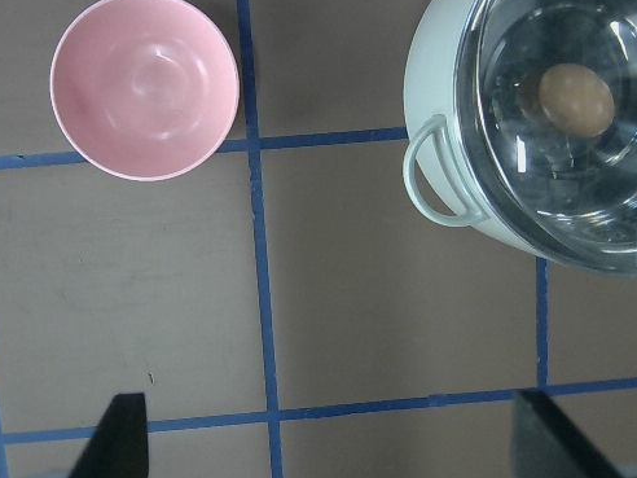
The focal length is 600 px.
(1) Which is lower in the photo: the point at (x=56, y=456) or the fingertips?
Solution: the point at (x=56, y=456)
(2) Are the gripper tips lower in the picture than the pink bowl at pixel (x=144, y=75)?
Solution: yes
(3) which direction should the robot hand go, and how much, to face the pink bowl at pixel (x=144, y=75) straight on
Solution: 4.7 inches left, then 4.5 inches up
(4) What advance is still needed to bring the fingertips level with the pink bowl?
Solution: 12.7 inches
